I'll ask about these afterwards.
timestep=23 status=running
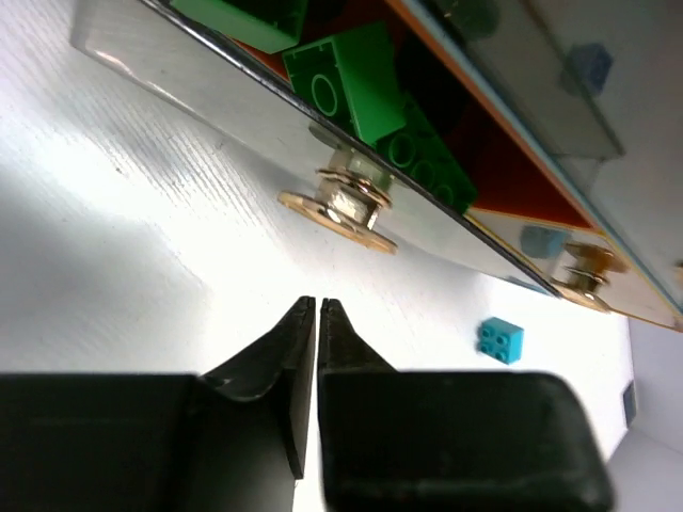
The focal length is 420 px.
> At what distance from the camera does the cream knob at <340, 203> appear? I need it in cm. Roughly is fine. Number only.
12
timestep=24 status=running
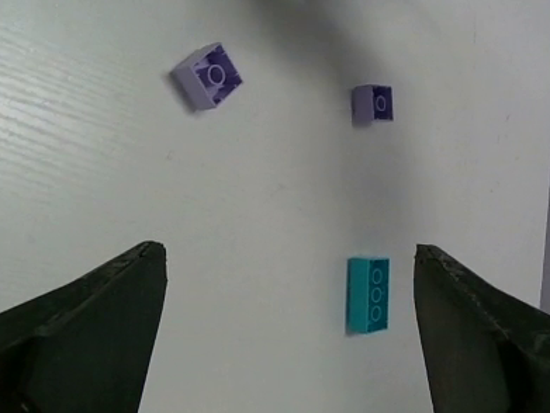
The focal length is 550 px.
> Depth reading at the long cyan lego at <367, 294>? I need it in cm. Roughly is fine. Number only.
47
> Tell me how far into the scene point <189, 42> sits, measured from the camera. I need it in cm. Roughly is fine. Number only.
37
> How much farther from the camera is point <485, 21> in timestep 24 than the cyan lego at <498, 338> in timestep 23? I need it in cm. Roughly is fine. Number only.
28
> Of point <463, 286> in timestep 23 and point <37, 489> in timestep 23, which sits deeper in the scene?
point <463, 286> in timestep 23
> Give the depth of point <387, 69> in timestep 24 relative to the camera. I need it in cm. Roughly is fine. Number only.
52
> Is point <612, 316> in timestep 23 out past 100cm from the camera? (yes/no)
no
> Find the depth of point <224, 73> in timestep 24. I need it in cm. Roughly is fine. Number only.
37
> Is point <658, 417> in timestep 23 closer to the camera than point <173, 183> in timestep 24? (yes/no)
no
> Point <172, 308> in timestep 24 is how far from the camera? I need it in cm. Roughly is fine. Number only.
36
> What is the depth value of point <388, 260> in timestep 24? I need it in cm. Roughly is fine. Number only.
49
